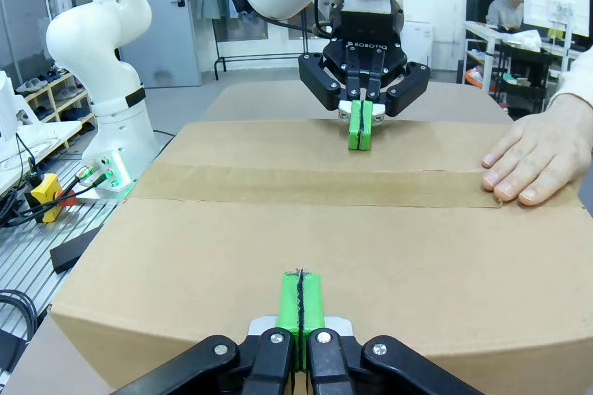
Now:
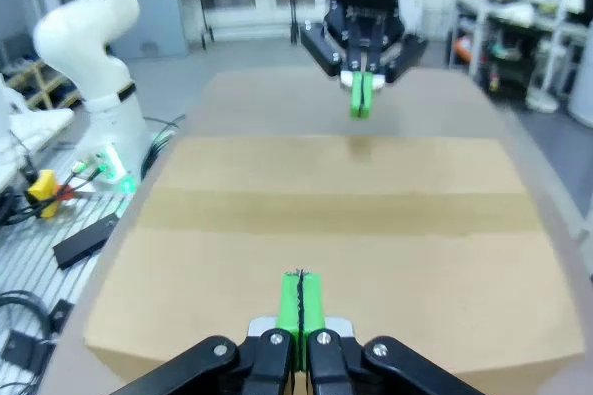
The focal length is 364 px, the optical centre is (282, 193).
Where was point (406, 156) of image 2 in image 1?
[422, 136]
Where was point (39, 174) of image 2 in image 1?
[43, 178]
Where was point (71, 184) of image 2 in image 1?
[74, 189]
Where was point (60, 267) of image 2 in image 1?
[55, 270]
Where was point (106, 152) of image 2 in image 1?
[112, 158]
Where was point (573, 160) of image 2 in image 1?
[585, 185]
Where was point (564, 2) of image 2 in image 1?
[571, 27]
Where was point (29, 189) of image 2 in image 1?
[31, 191]
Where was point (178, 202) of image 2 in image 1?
[177, 175]
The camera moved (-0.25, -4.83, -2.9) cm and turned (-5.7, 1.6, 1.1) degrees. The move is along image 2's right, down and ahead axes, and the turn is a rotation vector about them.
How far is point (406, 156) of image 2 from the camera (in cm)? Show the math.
Match in image 1: (422, 136)
Lens distortion: too large to triangulate
Depth ≈ 33.1 cm
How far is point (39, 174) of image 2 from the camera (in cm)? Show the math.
Match in image 1: (43, 178)
Lens distortion: too large to triangulate
Depth ≈ 67.4 cm
